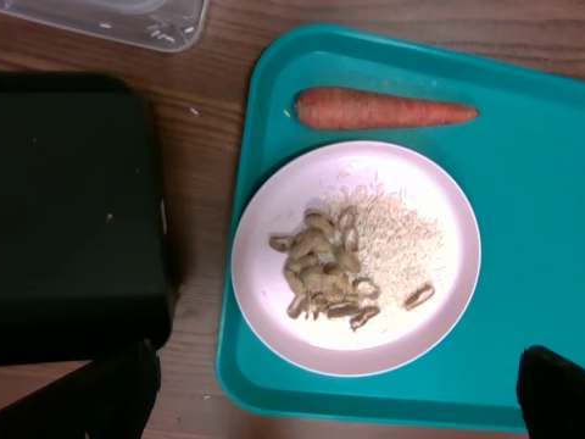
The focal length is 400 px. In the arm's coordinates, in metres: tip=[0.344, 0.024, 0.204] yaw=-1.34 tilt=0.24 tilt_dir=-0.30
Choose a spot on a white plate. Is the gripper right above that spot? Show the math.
White plate: at (351, 165)
Spot straight below the gripper: (305, 199)
Error right in the picture ≈ 0.033 m
Error up in the picture ≈ 0.025 m
Picture right, in the arm's axes = (cos(yaw), sin(yaw)) = (cos(-1.34), sin(-1.34)) = (0.229, -0.973)
Picture up, in the arm's axes = (-sin(yaw), cos(yaw)) = (0.973, 0.229)
Move = error right × picture right + error up × picture up = 0.033 × (0.229, -0.973) + 0.025 × (0.973, 0.229) = (0.032, -0.026) m
New position = tip + move = (0.344, 0.024) + (0.032, -0.026) = (0.376, -0.002) m
Length of the move = √(0.032² + (-0.026)²) = 0.041 m
Lined up (within 0.02 m)? 0.041 ≥ 0.02, so no
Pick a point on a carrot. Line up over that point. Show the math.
Carrot: at (336, 109)
Spot straight below the gripper: (305, 199)
Error right in the picture ≈ 0.020 m
Error up in the picture ≈ 0.063 m
Picture right, in the arm's axes = (cos(yaw), sin(yaw)) = (cos(-1.34), sin(-1.34)) = (0.229, -0.973)
Picture up, in the arm's axes = (-sin(yaw), cos(yaw)) = (0.973, 0.229)
Move = error right × picture right + error up × picture up = 0.020 × (0.229, -0.973) + 0.063 × (0.973, 0.229) = (0.066, -0.005) m
New position = tip + move = (0.344, 0.024) + (0.066, -0.005) = (0.410, 0.019) m
Length of the move = √(0.066² + (-0.005)²) = 0.066 m
Lined up already (within 0.02 m)? 0.066 ≥ 0.02, so no
